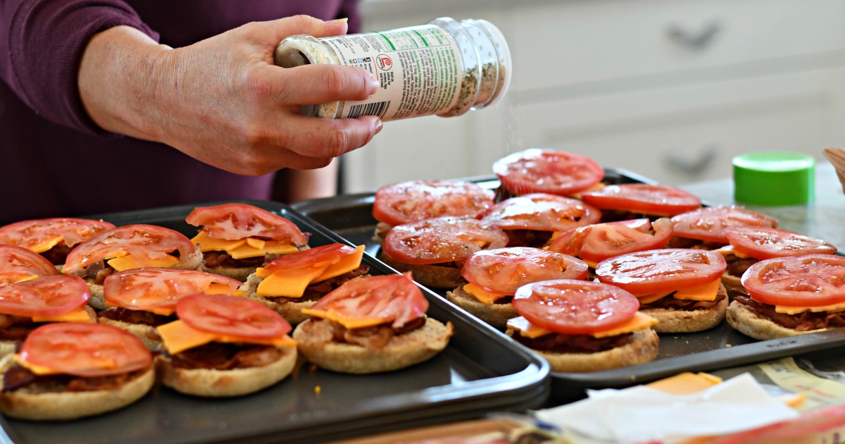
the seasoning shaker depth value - 30.7 inches
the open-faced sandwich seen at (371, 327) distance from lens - 28.2 inches
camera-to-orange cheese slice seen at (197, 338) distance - 27.2 inches
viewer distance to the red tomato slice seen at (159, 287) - 29.9 inches
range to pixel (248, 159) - 31.2 inches
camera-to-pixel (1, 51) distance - 36.4 inches
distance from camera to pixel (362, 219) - 40.2 inches
